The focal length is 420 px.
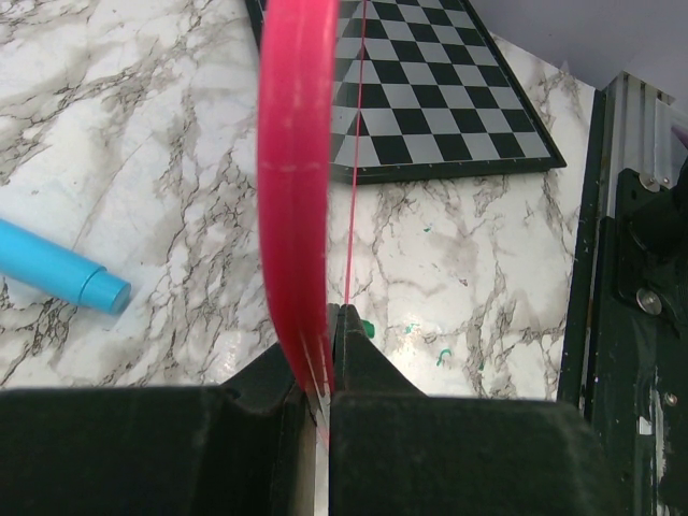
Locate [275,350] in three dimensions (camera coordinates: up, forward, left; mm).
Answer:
(-21, 101, 17)

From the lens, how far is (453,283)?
0.39 m

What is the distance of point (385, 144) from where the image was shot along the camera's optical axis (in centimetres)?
41.1

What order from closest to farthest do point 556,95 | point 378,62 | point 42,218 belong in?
point 42,218 < point 378,62 < point 556,95

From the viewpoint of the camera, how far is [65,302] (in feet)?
0.95

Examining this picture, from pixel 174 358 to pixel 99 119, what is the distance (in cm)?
22.5

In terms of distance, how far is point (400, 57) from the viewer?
18.92 inches

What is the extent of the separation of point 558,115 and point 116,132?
20.49 inches

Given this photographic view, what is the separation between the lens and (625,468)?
0.35 meters

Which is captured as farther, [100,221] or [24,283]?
[100,221]

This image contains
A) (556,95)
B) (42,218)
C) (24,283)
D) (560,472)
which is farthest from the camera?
(556,95)

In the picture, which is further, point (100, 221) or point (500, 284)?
point (500, 284)

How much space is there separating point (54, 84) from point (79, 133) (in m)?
0.06

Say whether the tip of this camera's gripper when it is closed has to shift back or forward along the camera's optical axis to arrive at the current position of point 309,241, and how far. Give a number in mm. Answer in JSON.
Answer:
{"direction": "back", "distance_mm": 88}

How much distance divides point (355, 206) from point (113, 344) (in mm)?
226

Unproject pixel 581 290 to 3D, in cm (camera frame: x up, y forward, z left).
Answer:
(-2.8, 42.4, -23.7)

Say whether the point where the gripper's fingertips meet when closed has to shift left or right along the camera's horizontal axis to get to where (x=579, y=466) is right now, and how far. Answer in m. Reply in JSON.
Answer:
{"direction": "right", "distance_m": 0.024}

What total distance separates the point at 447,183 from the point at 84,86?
1.167 feet

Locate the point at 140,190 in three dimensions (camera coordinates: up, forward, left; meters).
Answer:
(0.059, 0.343, 0.169)

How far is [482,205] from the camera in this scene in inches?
17.26

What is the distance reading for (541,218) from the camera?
454 mm

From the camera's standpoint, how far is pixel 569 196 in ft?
1.58

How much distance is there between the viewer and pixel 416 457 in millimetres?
31

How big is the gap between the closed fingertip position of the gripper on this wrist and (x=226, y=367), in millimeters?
179

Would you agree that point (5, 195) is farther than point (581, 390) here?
No

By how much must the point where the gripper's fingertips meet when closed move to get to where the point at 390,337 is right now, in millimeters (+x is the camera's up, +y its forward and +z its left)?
(-42, 196, -42)

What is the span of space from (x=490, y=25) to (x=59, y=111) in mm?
585
